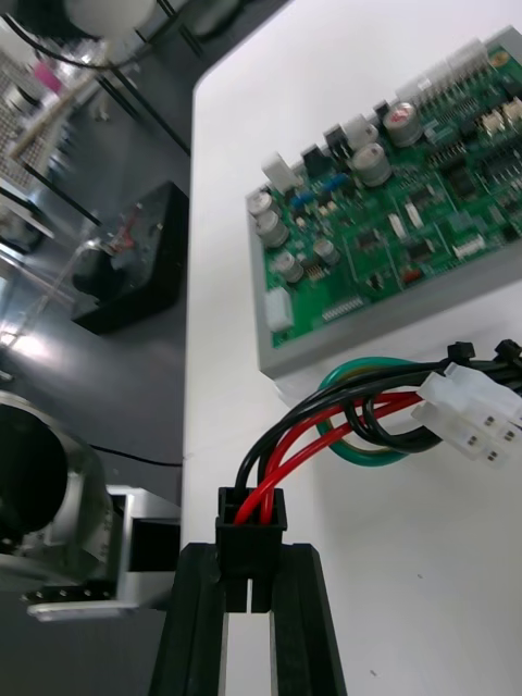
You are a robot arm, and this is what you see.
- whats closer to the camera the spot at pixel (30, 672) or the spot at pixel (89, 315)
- The spot at pixel (30, 672)
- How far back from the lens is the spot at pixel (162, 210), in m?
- 2.0 meters
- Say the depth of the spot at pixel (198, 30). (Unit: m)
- 2.1 meters
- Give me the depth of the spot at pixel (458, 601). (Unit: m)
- 0.3 meters
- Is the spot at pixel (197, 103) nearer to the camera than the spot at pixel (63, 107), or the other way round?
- The spot at pixel (197, 103)
